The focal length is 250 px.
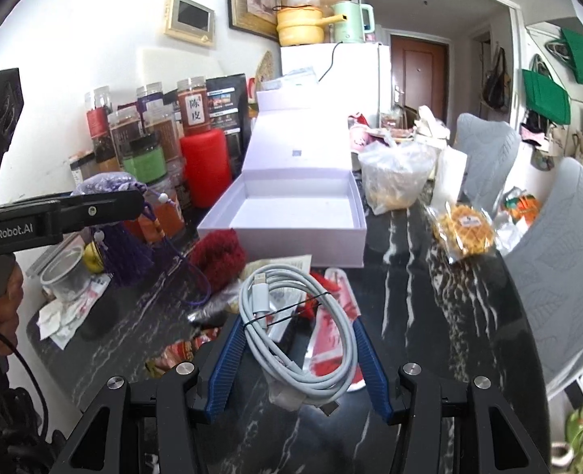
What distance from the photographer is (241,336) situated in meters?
0.108

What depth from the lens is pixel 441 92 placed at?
9.303 ft

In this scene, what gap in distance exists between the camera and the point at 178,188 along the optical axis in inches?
17.01

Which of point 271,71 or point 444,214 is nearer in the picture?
point 444,214

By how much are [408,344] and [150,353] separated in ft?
0.911

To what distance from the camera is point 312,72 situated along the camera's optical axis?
651 mm

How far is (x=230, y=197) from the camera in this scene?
0.439 metres

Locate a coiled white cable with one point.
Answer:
(300, 333)

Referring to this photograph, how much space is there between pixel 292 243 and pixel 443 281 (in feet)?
0.682

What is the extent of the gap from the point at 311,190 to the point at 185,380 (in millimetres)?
466

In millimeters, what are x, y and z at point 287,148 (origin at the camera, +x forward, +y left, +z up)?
(514, 9, 191)

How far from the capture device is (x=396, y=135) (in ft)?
1.879

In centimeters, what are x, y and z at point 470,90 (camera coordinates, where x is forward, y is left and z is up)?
(216.5, -223.6, 192.4)

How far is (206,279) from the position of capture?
0.238 meters

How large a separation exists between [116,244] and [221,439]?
0.572 feet

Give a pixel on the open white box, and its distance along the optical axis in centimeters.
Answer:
[300, 207], 46.6 centimeters

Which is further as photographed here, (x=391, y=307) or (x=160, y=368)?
(x=391, y=307)

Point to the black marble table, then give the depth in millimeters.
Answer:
[425,300], 261 millimeters

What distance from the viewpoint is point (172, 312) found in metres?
0.273

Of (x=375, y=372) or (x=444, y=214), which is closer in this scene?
(x=375, y=372)
